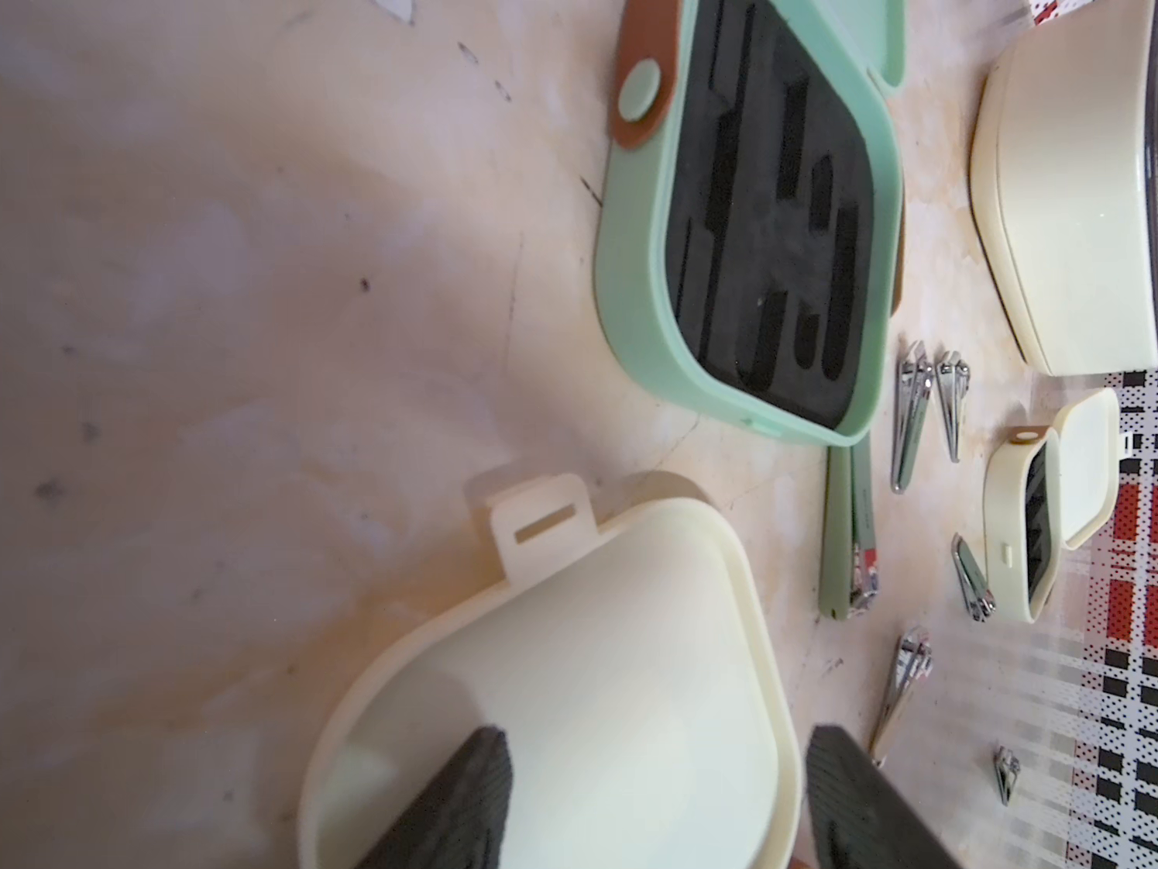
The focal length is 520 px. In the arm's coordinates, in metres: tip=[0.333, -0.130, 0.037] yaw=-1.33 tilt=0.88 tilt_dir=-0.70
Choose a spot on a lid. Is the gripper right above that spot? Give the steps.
Lid: at (613, 656)
Spot straight below the gripper: (570, 708)
Gap right in the picture ~ 0.012 m
Gap up in the picture ~ 0.007 m
Picture right, in the arm's axes = (cos(yaw), sin(yaw)) = (cos(-1.33), sin(-1.33)) = (0.238, -0.971)
Picture up, in the arm's axes = (-sin(yaw), cos(yaw)) = (0.971, 0.238)
Move = gap right * picture right + gap up * picture up = 0.012 * (0.238, -0.971) + 0.007 * (0.971, 0.238) = (0.010, -0.010) m
Target = tip + move = (0.333, -0.130) + (0.010, -0.010) = (0.343, -0.140) m
Length of the move = sqrt(0.010**2 + (-0.010)**2) = 0.014 m
Lined up (within 0.02 m)? 0.014 < 0.02, so yes
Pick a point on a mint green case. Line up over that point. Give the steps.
Mint green case: at (850, 40)
Spot straight below the gripper: (570, 708)
Gap right in the picture ~ 0.083 m
Gap up in the picture ~ 0.164 m
Picture right, in the arm's axes = (cos(yaw), sin(yaw)) = (cos(-1.33), sin(-1.33)) = (0.238, -0.971)
Picture up, in the arm's axes = (-sin(yaw), cos(yaw)) = (0.971, 0.238)
Move = gap right * picture right + gap up * picture up = 0.083 * (0.238, -0.971) + 0.164 * (0.971, 0.238) = (0.179, -0.042) m
Target = tip + move = (0.333, -0.130) + (0.179, -0.042) = (0.512, -0.172) m
Length of the move = sqrt(0.179**2 + (-0.042)**2) = 0.184 m
Lined up to begin with (within 0.02 m)? 0.184 >= 0.02, so no
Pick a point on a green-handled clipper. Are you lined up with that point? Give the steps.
Green-handled clipper: at (850, 556)
Spot straight below the gripper: (570, 708)
Gap right in the picture ~ 0.111 m
Gap up in the picture ~ 0.018 m
Picture right, in the arm's axes = (cos(yaw), sin(yaw)) = (cos(-1.33), sin(-1.33)) = (0.238, -0.971)
Picture up, in the arm's axes = (-sin(yaw), cos(yaw)) = (0.971, 0.238)
Move = gap right * picture right + gap up * picture up = 0.111 * (0.238, -0.971) + 0.018 * (0.971, 0.238) = (0.044, -0.103) m
Target = tip + move = (0.333, -0.130) + (0.044, -0.103) = (0.377, -0.233) m
Length of the move = sqrt(0.044**2 + (-0.103)**2) = 0.112 m
Lined up (within 0.02 m)? 0.112 >= 0.02, so no
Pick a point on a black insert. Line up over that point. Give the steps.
Black insert: at (773, 185)
Spot straight below the gripper: (570, 708)
Gap right in the picture ~ 0.058 m
Gap up in the picture ~ 0.120 m
Picture right, in the arm's axes = (cos(yaw), sin(yaw)) = (cos(-1.33), sin(-1.33)) = (0.238, -0.971)
Picture up, in the arm's axes = (-sin(yaw), cos(yaw)) = (0.971, 0.238)
Move = gap right * picture right + gap up * picture up = 0.058 * (0.238, -0.971) + 0.120 * (0.971, 0.238) = (0.130, -0.028) m
Target = tip + move = (0.333, -0.130) + (0.130, -0.028) = (0.463, -0.158) m
Length of the move = sqrt(0.130**2 + (-0.028)**2) = 0.133 m
Lined up to begin with (within 0.02 m)? 0.133 >= 0.02, so no
